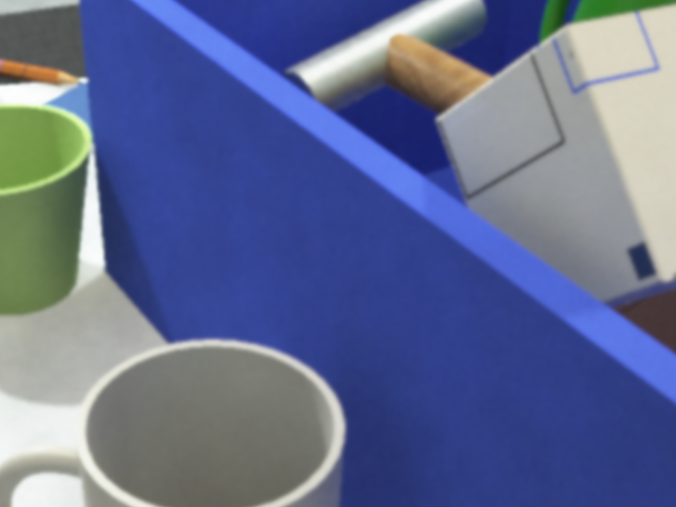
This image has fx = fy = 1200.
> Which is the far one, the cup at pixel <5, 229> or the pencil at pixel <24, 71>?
The pencil
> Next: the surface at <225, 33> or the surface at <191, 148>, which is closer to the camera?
The surface at <191, 148>
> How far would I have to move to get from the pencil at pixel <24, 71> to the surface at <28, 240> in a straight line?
~27.8 centimeters
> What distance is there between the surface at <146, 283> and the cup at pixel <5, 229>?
~7.3 centimeters
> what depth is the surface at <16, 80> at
~81.3 centimeters
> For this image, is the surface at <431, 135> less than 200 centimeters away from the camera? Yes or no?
Yes
